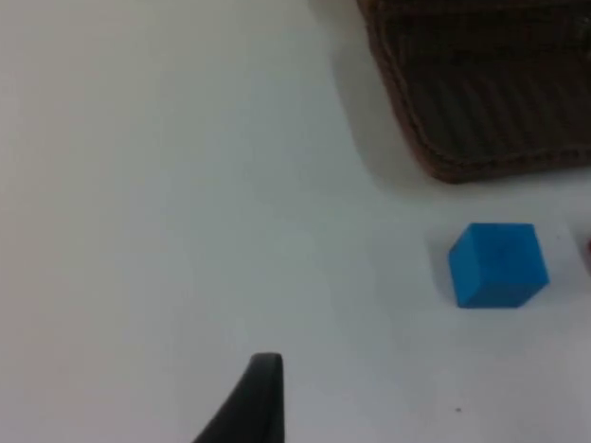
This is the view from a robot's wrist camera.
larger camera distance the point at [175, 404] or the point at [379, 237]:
the point at [379, 237]
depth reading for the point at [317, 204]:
47.9 cm
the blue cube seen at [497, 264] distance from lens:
40.9 cm
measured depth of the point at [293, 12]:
60.1 cm
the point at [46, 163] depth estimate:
47.1 cm
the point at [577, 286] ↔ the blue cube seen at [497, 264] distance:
10.2 cm
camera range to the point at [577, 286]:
46.5 cm
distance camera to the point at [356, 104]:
54.4 cm
